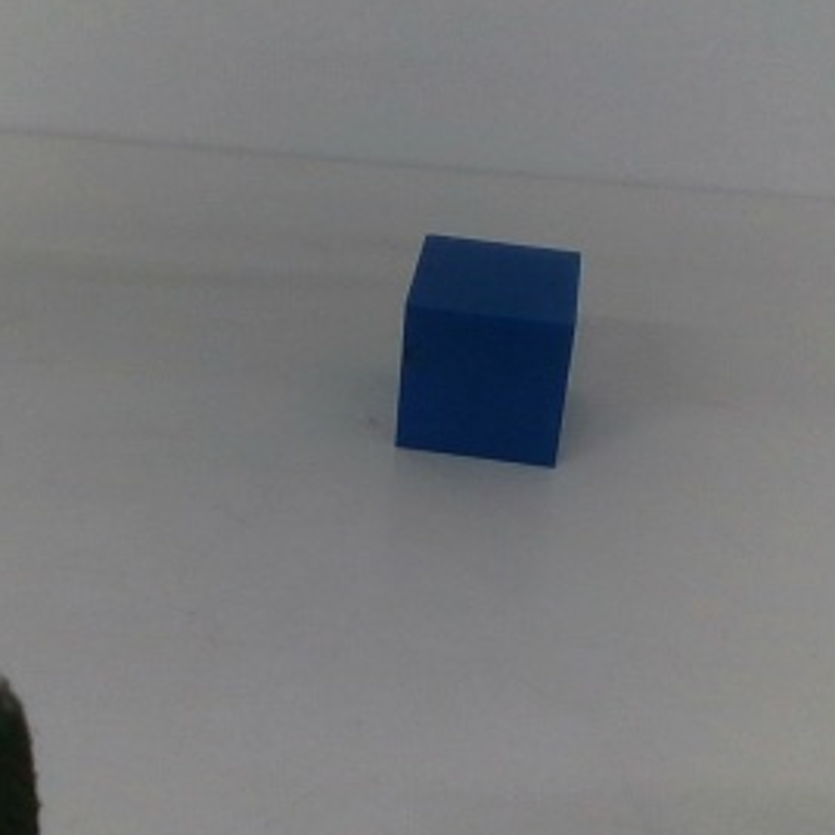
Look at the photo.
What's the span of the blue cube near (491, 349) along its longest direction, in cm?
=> About 7.2 centimeters.
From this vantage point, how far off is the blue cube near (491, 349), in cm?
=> About 42.1 centimeters.
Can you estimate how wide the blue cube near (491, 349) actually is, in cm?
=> About 5.1 centimeters.
